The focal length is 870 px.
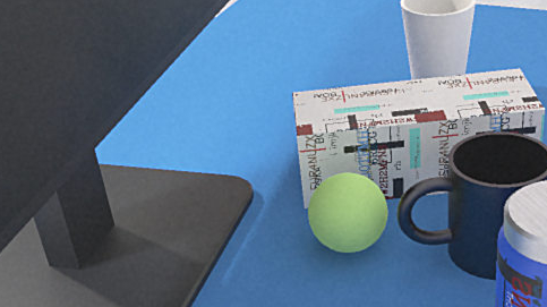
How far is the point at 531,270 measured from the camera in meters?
0.417

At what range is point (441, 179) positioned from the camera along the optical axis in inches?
22.50

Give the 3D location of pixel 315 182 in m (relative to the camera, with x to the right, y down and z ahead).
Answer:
(0.032, 0.023, 0.665)

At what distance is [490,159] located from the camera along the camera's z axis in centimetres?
60.7

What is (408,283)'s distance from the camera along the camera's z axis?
1.928ft

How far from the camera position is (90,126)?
60.7cm

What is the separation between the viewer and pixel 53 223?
608mm

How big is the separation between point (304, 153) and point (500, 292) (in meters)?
0.237

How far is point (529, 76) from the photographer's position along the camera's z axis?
0.826 meters

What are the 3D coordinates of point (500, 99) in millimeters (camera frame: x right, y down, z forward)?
(172, -41, 657)

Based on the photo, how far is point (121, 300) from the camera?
59.1 centimetres
